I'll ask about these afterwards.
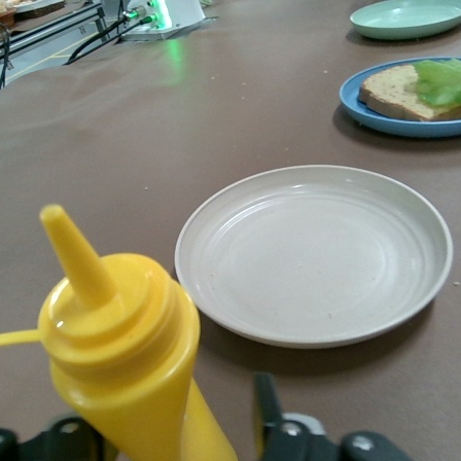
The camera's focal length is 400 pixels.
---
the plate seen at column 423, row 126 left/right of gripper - Right
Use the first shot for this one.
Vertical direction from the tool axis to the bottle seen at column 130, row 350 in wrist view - Up
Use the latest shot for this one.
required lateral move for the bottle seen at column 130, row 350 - Left
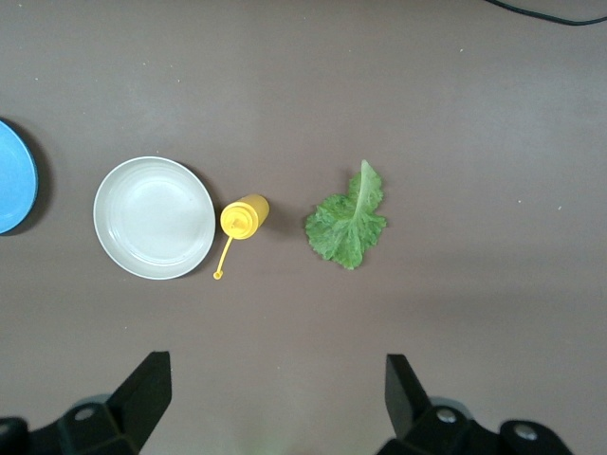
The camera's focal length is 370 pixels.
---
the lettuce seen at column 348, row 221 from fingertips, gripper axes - Right by 3.2 in, then up by 0.9 in, then forward by 16.3 in
